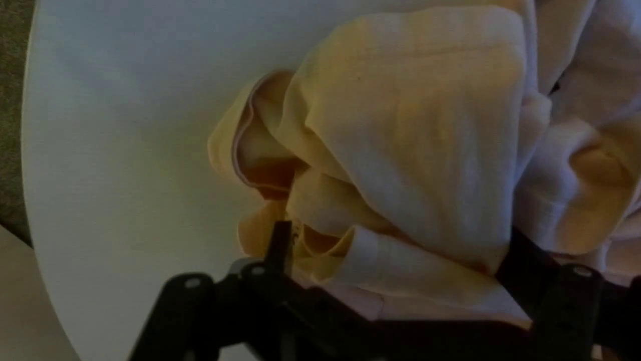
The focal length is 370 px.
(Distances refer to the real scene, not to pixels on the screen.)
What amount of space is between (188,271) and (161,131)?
13.4 cm

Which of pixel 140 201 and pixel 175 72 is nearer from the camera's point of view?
pixel 175 72

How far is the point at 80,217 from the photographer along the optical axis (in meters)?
0.295

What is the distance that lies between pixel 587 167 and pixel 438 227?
66 mm

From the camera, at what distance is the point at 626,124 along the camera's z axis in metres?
0.166

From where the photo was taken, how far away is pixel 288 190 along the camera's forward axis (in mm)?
189

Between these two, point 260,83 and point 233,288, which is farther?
point 260,83

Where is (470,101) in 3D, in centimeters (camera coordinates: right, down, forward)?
(5.0, -2.8, 12.6)

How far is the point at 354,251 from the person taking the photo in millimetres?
144

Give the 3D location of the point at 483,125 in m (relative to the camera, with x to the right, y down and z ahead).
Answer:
(0.055, -0.020, 0.126)

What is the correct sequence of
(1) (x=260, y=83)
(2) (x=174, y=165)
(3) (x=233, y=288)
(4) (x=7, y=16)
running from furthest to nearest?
(4) (x=7, y=16) → (2) (x=174, y=165) → (1) (x=260, y=83) → (3) (x=233, y=288)

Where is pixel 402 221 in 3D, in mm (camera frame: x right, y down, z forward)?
(32, 15, 145)

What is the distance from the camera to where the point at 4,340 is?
0.815 m

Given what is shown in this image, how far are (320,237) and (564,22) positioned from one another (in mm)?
136

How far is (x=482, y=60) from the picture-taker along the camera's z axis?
0.126 metres

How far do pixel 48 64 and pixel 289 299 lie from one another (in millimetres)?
222

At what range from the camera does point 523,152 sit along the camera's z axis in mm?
133

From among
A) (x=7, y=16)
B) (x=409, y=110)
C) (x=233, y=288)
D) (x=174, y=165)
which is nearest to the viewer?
(x=233, y=288)

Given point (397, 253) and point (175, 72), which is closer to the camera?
point (397, 253)

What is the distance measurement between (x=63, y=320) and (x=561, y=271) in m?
0.469

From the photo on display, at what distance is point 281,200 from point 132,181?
135 millimetres

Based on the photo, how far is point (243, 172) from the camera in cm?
18.1

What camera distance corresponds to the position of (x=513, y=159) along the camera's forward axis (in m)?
0.129
